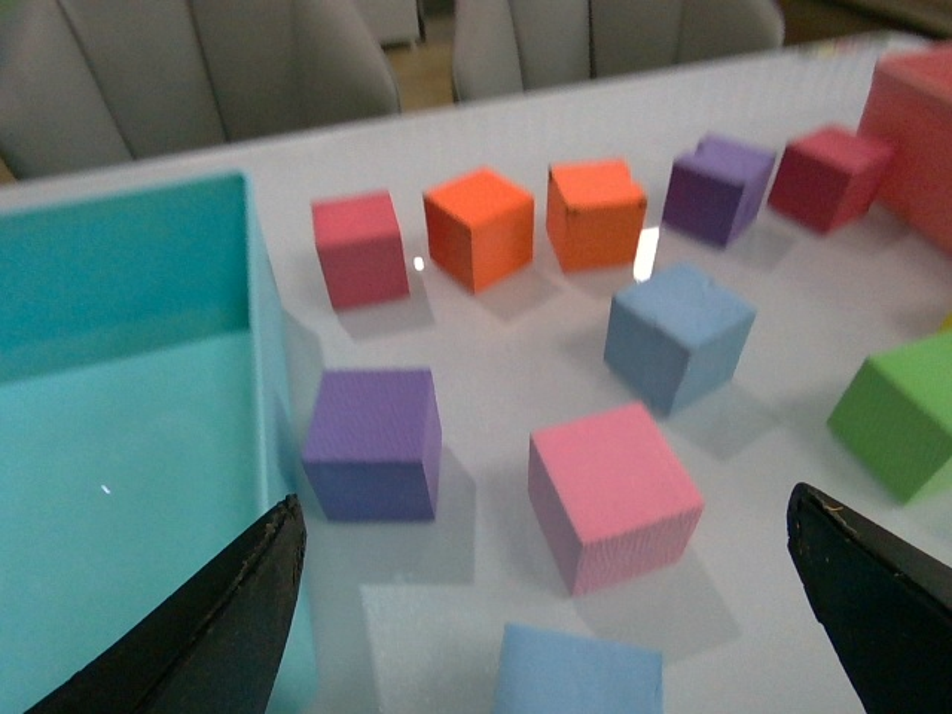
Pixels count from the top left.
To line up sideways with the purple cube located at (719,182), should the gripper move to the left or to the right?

right

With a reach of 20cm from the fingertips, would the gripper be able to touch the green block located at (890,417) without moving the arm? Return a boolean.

false

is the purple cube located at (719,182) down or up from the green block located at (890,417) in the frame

up

